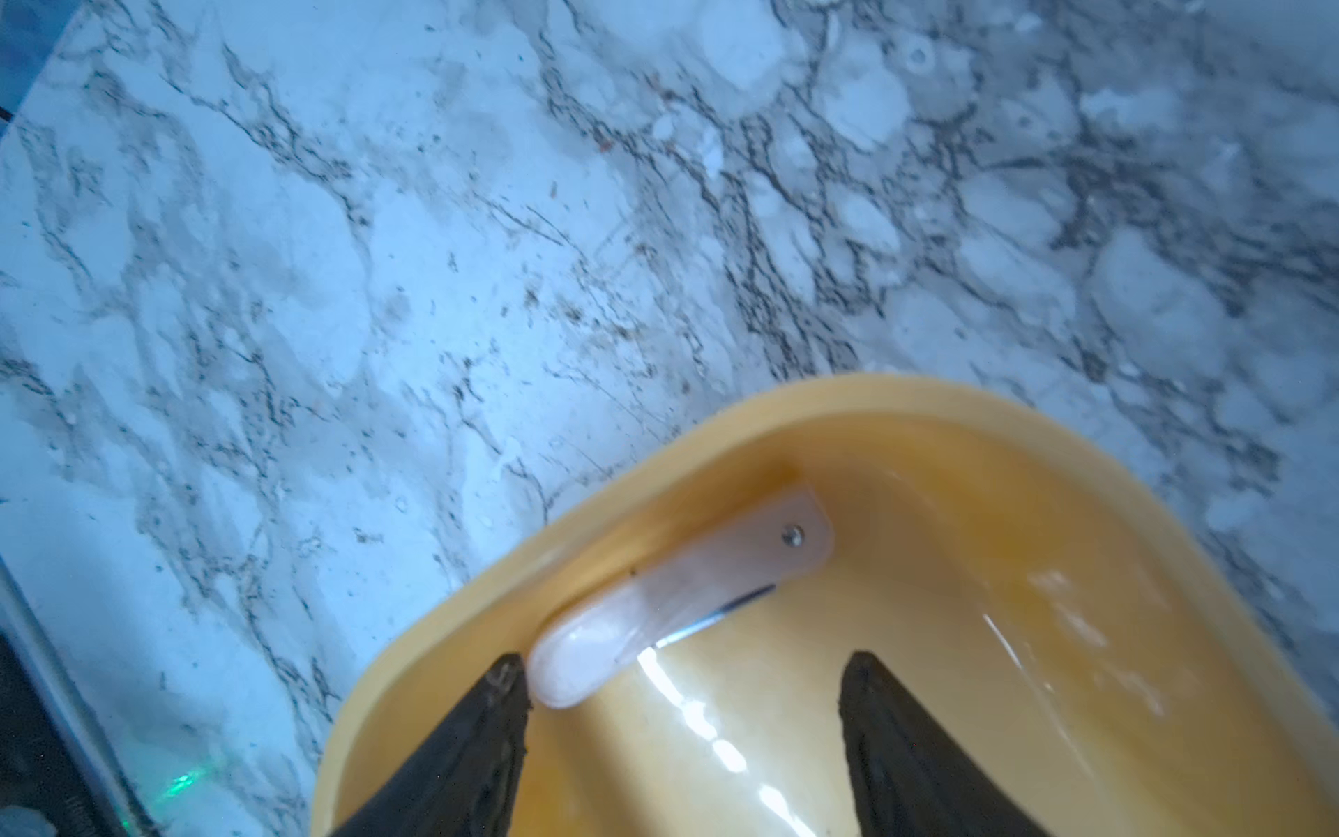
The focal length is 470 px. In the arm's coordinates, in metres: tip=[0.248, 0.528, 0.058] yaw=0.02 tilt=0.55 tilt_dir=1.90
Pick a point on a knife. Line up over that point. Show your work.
Knife: at (697, 587)
Spot straight below the gripper: (699, 619)
Gap right in the picture ≈ 0.000 m
Gap up in the picture ≈ 0.009 m
Picture right, in the arm's axes = (cos(yaw), sin(yaw)) = (cos(0.02), sin(0.02)) = (1.000, 0.020)
Picture up, in the arm's axes = (-sin(yaw), cos(yaw)) = (-0.020, 1.000)
Move = gap right · picture right + gap up · picture up = 0.000 · (1.000, 0.020) + 0.009 · (-0.020, 1.000) = (0.000, 0.009) m
Target = tip + move = (0.248, 0.528) + (0.000, 0.009) = (0.248, 0.537) m
Distance to move = √(0.000² + 0.009²) = 0.009 m
Lined up before moving (within 0.02 m)? 0.009 < 0.02, so yes
